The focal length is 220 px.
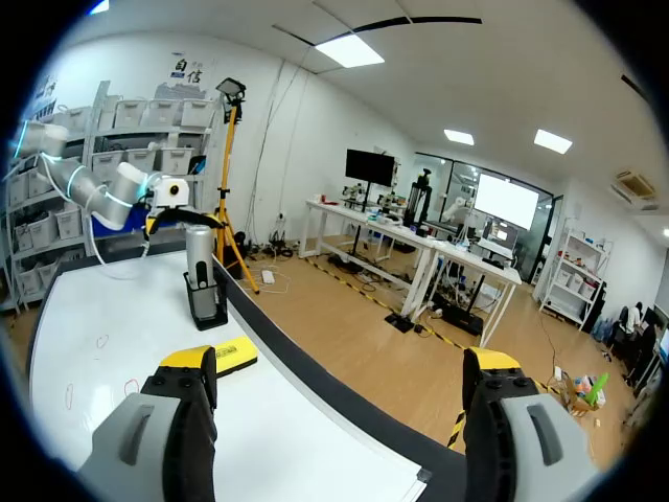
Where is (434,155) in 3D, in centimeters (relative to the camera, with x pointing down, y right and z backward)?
(-270.5, 254.1, -511.7)

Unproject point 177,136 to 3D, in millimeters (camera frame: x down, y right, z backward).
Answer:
(-952, -1299, -1207)

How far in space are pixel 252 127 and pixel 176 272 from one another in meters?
2.36

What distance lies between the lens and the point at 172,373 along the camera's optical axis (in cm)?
6.5

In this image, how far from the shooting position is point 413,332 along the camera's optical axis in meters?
1.76

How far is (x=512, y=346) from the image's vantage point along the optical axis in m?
1.63

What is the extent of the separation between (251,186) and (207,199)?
60.7cm

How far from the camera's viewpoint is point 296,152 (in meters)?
2.77

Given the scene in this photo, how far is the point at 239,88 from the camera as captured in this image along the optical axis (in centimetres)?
120.0

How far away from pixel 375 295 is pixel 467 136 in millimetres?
3699

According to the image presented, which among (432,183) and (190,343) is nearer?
(190,343)

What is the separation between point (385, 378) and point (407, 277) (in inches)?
70.11

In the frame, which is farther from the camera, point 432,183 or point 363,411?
point 432,183

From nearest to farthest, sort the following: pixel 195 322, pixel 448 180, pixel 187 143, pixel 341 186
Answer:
1. pixel 195 322
2. pixel 187 143
3. pixel 341 186
4. pixel 448 180

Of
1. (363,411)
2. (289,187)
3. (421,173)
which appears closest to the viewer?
(363,411)

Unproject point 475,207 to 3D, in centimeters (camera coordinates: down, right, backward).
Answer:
(-45.2, 126.6, -175.5)

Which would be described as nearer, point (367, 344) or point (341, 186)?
point (367, 344)

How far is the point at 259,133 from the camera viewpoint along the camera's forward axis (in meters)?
2.27

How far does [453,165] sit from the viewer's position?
488.3 cm

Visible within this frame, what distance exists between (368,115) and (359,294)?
329.6 centimetres

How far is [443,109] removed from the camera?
2.67 metres

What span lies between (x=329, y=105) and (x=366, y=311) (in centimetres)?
298.4

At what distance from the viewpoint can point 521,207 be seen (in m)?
1.42
